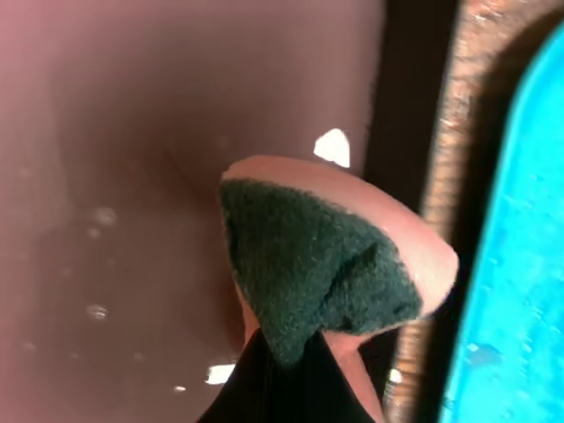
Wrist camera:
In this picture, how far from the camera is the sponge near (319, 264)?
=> The camera is 8.1 centimetres from the sponge near (319, 264).
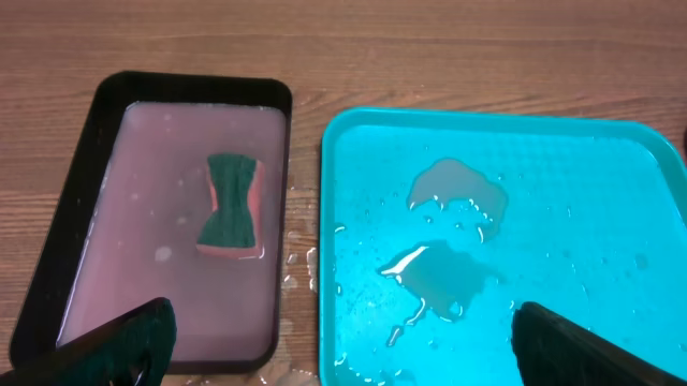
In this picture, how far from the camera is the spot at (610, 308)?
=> The camera is 32.9 centimetres from the spot at (610, 308).
